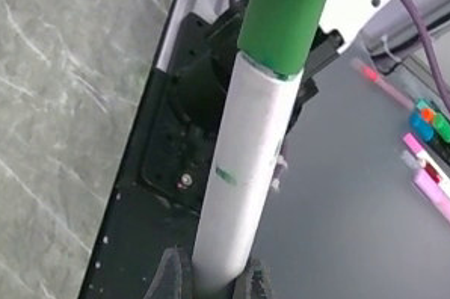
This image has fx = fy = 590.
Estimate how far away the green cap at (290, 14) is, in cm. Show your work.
Actual size ≈ 1.2 cm
Edges: (249, 2), (318, 23)
Size in the image = √((318 − 249)² + (23 − 2)²) = 72 px
Distance = focal length × actual size / size in the image = 590 × 1.2 / 72 = 9.8 cm
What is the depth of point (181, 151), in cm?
49.3
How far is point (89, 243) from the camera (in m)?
0.42
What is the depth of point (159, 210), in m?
0.47
